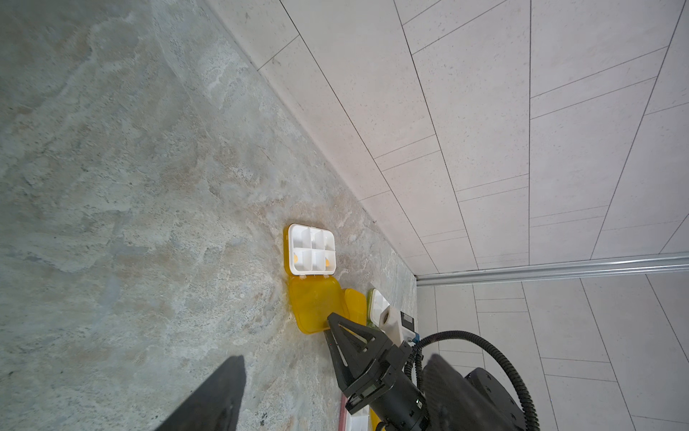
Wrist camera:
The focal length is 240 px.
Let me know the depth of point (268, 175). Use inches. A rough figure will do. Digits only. 13
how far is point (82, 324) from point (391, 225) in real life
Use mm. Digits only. 584
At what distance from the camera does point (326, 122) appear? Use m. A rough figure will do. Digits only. 0.42
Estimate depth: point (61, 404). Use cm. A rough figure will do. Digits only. 14
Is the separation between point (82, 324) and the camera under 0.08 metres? no
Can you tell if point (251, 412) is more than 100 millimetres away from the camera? yes
